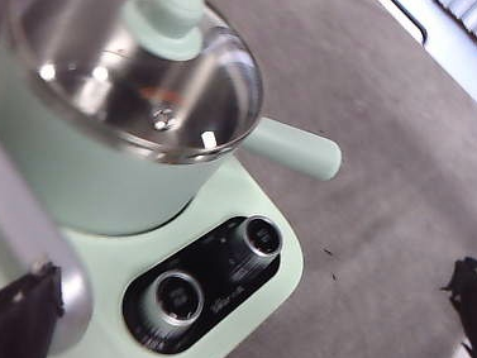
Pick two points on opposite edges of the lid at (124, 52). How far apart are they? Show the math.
Actual size ≈ 15.3 cm
Endpoints: (10, 9), (260, 104)
Apparent size = √((260 − 10)² + (104 − 9)²) = 267 px
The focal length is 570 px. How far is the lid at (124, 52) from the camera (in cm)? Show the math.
Depth = focal length × actual size / apparent size = 570 × 15.3 / 267 = 32.7 cm
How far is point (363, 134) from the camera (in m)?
0.68
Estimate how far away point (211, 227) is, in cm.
40.0
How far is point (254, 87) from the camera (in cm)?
37.6
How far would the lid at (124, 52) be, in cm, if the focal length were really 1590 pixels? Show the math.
Depth = focal length × actual size / apparent size = 1590 × 15.3 / 267 = 91.1 cm
